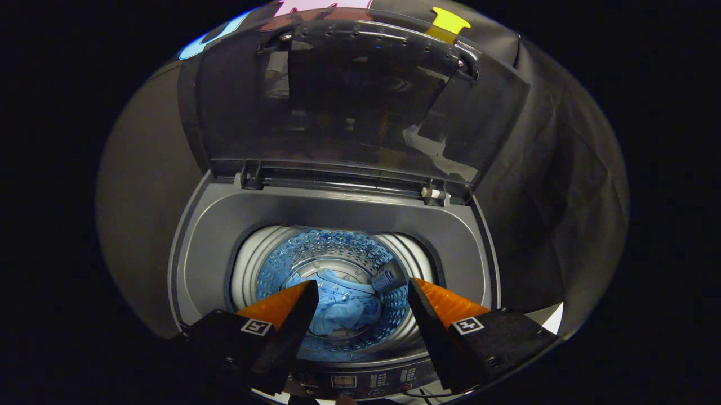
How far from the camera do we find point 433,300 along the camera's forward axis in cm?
10.9

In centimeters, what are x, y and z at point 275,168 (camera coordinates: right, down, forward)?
(-11.6, -6.3, 21.6)

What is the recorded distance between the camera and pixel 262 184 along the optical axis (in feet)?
0.659

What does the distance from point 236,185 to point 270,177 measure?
0.046 m

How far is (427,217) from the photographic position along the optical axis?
0.237m

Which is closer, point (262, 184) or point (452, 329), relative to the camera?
point (452, 329)

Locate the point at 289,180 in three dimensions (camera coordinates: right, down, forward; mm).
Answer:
(-93, -42, 214)

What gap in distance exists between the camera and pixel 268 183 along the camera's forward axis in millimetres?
206

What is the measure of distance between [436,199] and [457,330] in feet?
0.636

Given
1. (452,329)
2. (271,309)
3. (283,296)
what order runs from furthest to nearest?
(283,296) > (271,309) > (452,329)

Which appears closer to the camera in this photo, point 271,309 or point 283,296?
point 271,309

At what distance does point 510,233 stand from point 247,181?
0.797m

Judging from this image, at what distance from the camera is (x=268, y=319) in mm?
79

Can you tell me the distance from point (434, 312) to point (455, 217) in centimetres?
16.7

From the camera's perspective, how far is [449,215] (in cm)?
22.9

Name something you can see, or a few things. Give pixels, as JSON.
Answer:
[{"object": "perforated metal drum", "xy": [315, 253]}]

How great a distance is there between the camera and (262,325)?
2.58 inches

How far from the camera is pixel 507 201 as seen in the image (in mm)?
561
